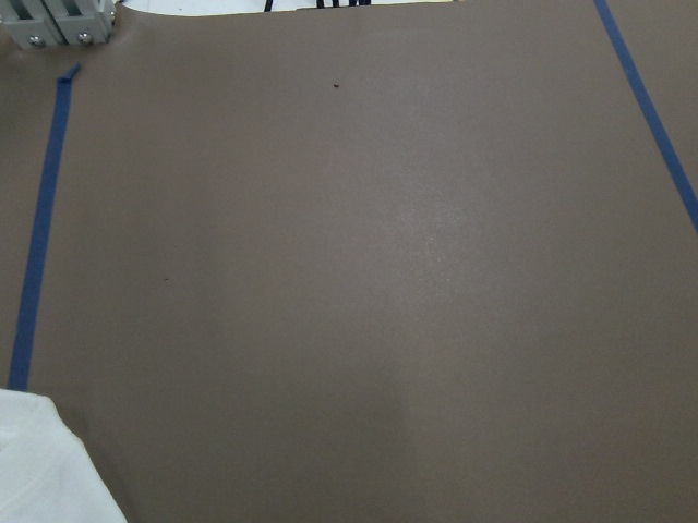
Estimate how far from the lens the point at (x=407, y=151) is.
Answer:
0.331 metres
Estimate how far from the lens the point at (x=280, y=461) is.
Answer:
0.244 metres
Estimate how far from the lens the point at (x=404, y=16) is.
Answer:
0.388 metres
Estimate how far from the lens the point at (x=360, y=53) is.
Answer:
0.369 metres
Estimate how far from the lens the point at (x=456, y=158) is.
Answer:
0.330 metres
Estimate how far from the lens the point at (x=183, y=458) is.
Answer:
0.243 metres
